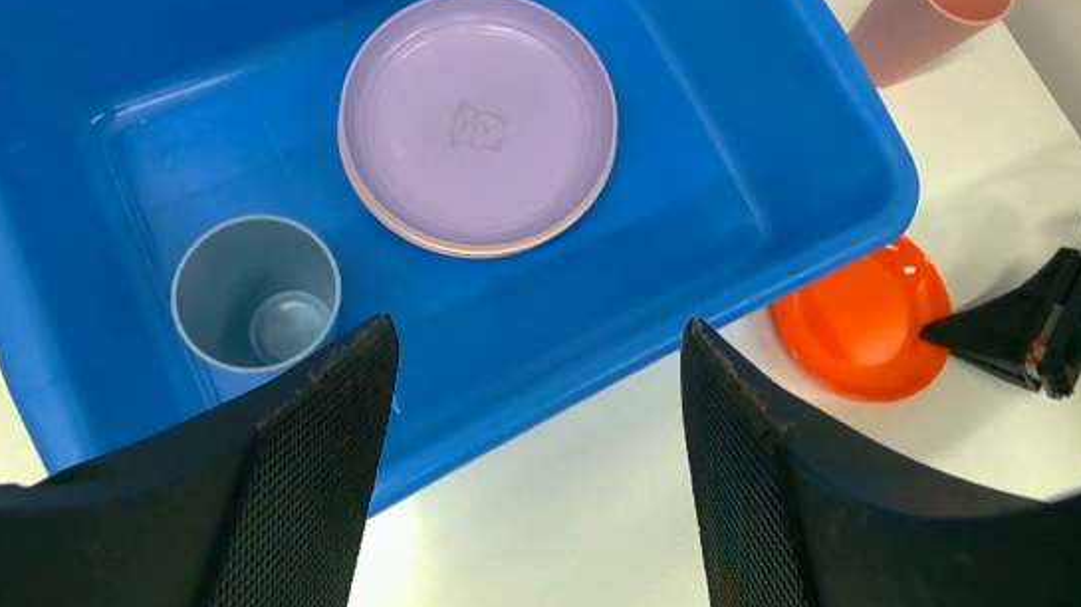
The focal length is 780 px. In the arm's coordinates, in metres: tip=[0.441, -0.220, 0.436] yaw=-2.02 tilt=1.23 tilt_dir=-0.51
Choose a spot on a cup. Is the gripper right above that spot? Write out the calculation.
Cup: pixel (258, 280)
Spot straight below the gripper: (459, 447)
Gap right in the image ≈ -0.129 m
Gap up in the image ≈ 0.107 m
Image right, in the arm's axes = (cos(yaw), sin(yaw)) = (cos(-2.02), sin(-2.02)) = (-0.434, -0.901)
Image up, in the arm's axes = (-sin(yaw), cos(yaw)) = (0.901, -0.434)
Move = gap right × image right + gap up × image up = -0.129 × (-0.434, -0.901) + 0.107 × (0.901, -0.434) = (0.152, 0.070) m
Target = tip + move = (0.441, -0.220) + (0.152, 0.070) = (0.593, -0.150) m
Distance to move = √(0.152² + 0.070²) = 0.167 m
Lined up (within 0.02 m)? 0.167 ≥ 0.02, so no
